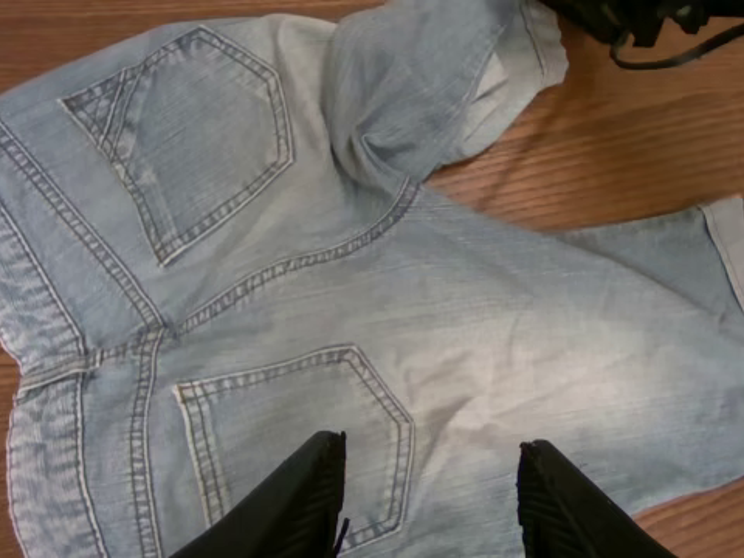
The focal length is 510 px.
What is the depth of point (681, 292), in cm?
39.2
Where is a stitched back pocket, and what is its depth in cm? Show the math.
Position in the image: (183, 118)
Endpoints: (119, 178), (278, 81)
Span in the image = √((278 − 119)² + (178 − 81)²) = 186 px
Real span ≈ 12.7 cm
Depth = focal length × real span ÷ span in the image = 510 × 12.7 ÷ 186 = 34.8 cm
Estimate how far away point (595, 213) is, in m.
0.39
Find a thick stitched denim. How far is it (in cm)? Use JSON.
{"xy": [245, 295], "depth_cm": 33.7}
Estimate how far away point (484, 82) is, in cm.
37.0
